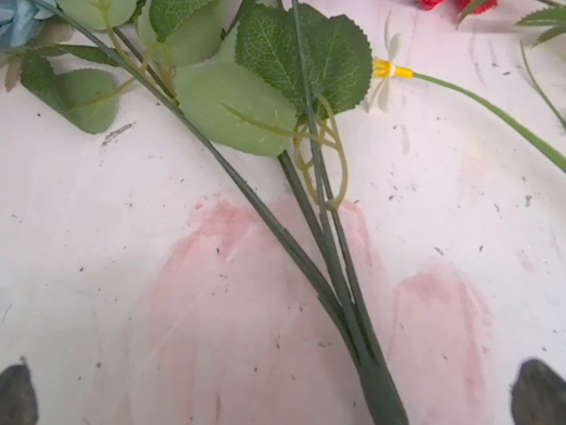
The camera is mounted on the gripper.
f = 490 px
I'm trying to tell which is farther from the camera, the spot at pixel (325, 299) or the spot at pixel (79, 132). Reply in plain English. The spot at pixel (79, 132) is the more distant one.
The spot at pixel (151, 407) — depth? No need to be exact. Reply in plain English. 0.15 m.
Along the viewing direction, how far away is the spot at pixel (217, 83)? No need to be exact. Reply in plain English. 0.17 m or so.
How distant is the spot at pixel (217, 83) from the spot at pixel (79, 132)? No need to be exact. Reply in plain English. Straight line: 0.06 m.
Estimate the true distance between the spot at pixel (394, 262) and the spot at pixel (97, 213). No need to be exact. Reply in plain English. Close to 0.10 m.
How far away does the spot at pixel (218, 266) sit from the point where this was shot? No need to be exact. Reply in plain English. The camera is 0.17 m from the spot at pixel (218, 266).
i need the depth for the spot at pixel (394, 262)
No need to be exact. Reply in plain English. Its depth is about 0.17 m.
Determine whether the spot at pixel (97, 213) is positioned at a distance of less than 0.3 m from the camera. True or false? True.
